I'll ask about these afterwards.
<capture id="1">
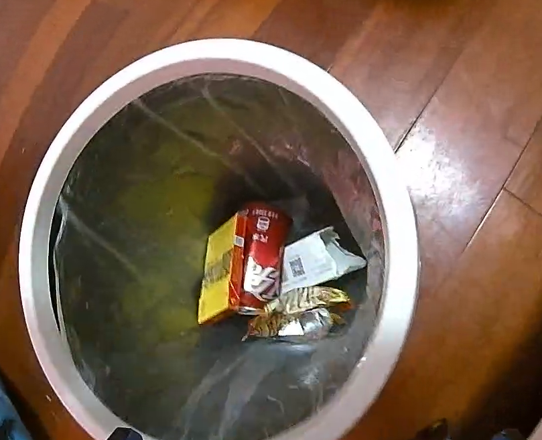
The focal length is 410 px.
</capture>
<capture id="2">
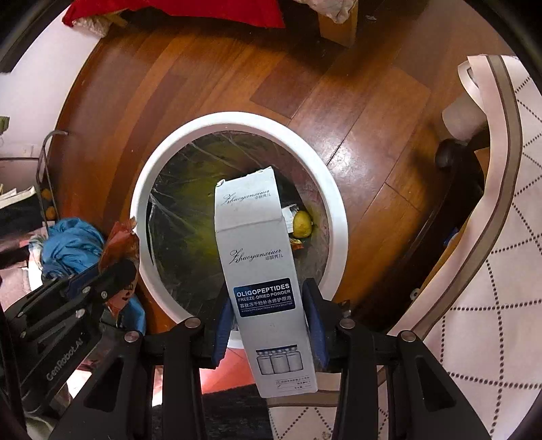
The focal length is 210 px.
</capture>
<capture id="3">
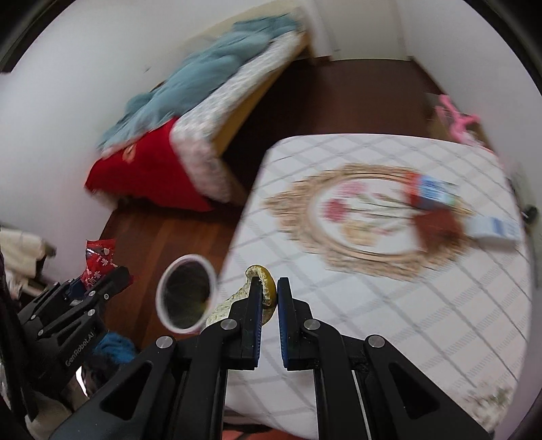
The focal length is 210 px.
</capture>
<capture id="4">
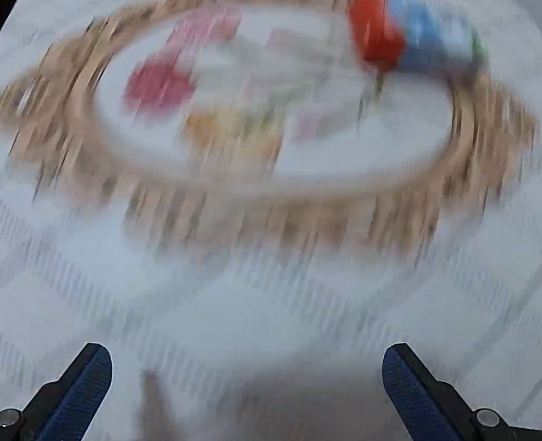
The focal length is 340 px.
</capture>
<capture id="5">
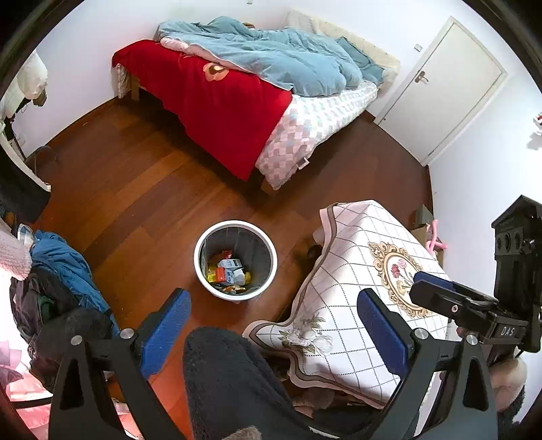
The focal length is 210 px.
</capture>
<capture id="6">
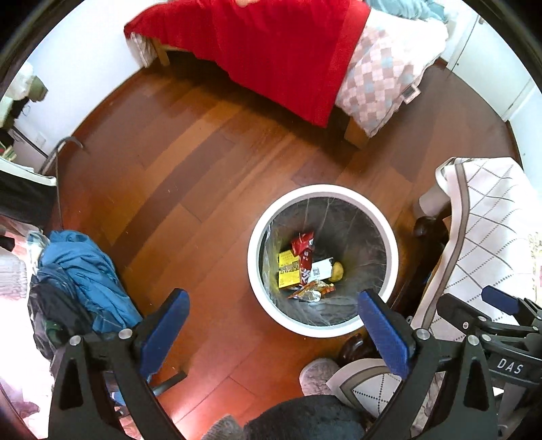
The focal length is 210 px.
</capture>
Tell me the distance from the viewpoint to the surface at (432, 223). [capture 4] 16.4 cm.
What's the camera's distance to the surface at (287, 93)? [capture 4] 18.0 cm.
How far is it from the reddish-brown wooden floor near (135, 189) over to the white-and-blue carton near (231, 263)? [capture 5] 61.3 cm.
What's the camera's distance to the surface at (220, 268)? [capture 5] 65.4 cm.
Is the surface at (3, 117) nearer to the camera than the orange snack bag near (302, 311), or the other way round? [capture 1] The orange snack bag near (302, 311).
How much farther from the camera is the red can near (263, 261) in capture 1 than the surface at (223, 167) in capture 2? 10.2 cm.
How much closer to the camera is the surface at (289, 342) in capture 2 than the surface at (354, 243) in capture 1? 26.1 cm.
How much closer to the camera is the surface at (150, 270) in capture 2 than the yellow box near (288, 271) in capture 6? 24.1 cm.
